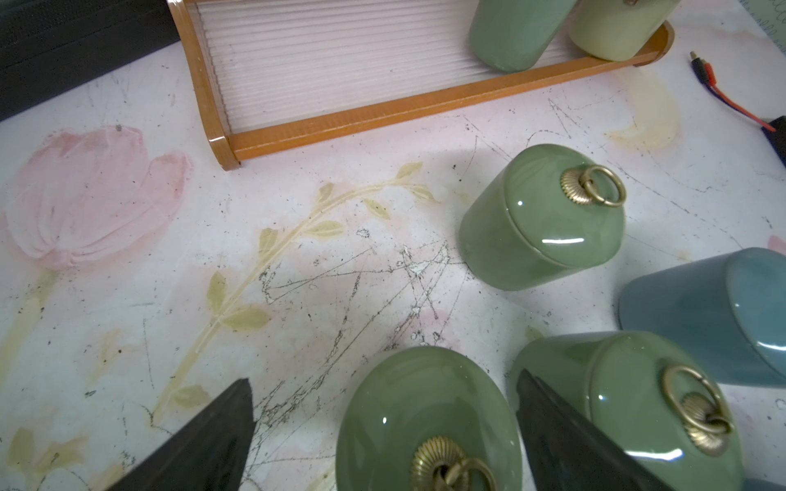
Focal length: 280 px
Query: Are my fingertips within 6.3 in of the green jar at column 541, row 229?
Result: yes
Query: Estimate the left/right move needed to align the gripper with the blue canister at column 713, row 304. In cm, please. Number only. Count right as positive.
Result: +19.4
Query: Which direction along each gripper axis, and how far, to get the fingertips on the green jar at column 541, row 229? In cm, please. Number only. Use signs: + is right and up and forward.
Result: [+8.3, +2.6, +7.2]
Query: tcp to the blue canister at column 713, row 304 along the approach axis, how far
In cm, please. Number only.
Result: 6.7
